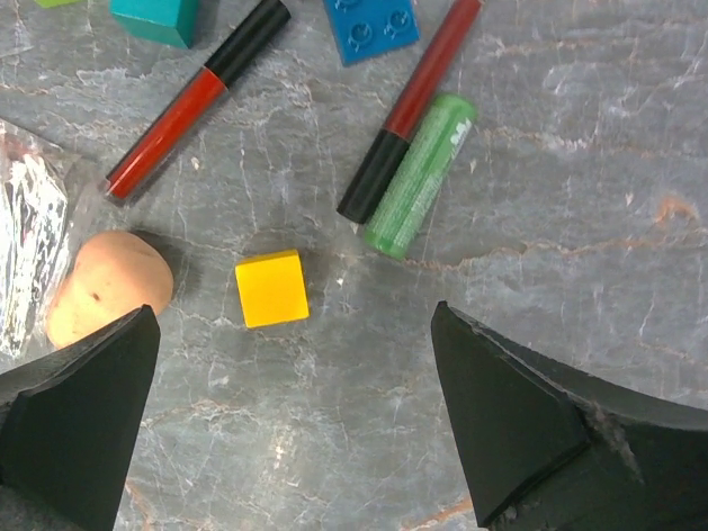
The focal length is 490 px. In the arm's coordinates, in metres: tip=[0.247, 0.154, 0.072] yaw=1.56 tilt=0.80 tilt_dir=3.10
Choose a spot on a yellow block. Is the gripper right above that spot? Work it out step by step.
Yellow block: pixel (271, 288)
Spot straight below the gripper: (292, 296)
Error right in the picture ≈ -0.007 m
Error up in the picture ≈ 0.003 m
Picture right, in the arm's axes = (cos(yaw), sin(yaw)) = (cos(1.56), sin(1.56)) = (0.011, 1.000)
Picture up, in the arm's axes = (-sin(yaw), cos(yaw)) = (-1.000, 0.011)
Move = error right × picture right + error up × picture up = -0.007 × (0.011, 1.000) + 0.003 × (-1.000, 0.011) = (-0.003, -0.007) m
Goal = tip + move = (0.247, 0.154) + (-0.003, -0.007) = (0.244, 0.147) m
Distance to move = √((-0.003)² + (-0.007)²) = 0.008 m
Lined up (within 0.02 m)? 0.008 < 0.02, so yes
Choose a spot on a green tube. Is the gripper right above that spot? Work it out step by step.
Green tube: pixel (420, 177)
Spot straight below the gripper: (292, 296)
Error right in the picture ≈ 0.052 m
Error up in the picture ≈ 0.047 m
Picture right, in the arm's axes = (cos(yaw), sin(yaw)) = (cos(1.56), sin(1.56)) = (0.011, 1.000)
Picture up, in the arm's axes = (-sin(yaw), cos(yaw)) = (-1.000, 0.011)
Move = error right × picture right + error up × picture up = 0.052 × (0.011, 1.000) + 0.047 × (-1.000, 0.011) = (-0.046, 0.053) m
Goal = tip + move = (0.247, 0.154) + (-0.046, 0.053) = (0.201, 0.207) m
Distance to move = √((-0.046)² + 0.053²) = 0.070 m
Lined up (within 0.02 m)? 0.070 ≥ 0.02, so no
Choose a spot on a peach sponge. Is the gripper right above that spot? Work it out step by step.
Peach sponge: pixel (108, 286)
Spot straight below the gripper: (292, 296)
Error right in the picture ≈ -0.065 m
Error up in the picture ≈ 0.006 m
Picture right, in the arm's axes = (cos(yaw), sin(yaw)) = (cos(1.56), sin(1.56)) = (0.011, 1.000)
Picture up, in the arm's axes = (-sin(yaw), cos(yaw)) = (-1.000, 0.011)
Move = error right × picture right + error up × picture up = -0.065 × (0.011, 1.000) + 0.006 × (-1.000, 0.011) = (-0.007, -0.065) m
Goal = tip + move = (0.247, 0.154) + (-0.007, -0.065) = (0.240, 0.089) m
Distance to move = √((-0.007)² + (-0.065)²) = 0.065 m
Lined up (within 0.02 m)? 0.065 ≥ 0.02, so no
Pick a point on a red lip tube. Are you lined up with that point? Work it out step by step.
Red lip tube: pixel (197, 98)
Spot straight below the gripper: (292, 296)
Error right in the picture ≈ -0.037 m
Error up in the picture ≈ 0.078 m
Picture right, in the arm's axes = (cos(yaw), sin(yaw)) = (cos(1.56), sin(1.56)) = (0.011, 1.000)
Picture up, in the arm's axes = (-sin(yaw), cos(yaw)) = (-1.000, 0.011)
Move = error right × picture right + error up × picture up = -0.037 × (0.011, 1.000) + 0.078 × (-1.000, 0.011) = (-0.078, -0.036) m
Goal = tip + move = (0.247, 0.154) + (-0.078, -0.036) = (0.169, 0.118) m
Distance to move = √((-0.078)² + (-0.036)²) = 0.086 m
Lined up (within 0.02 m)? 0.086 ≥ 0.02, so no
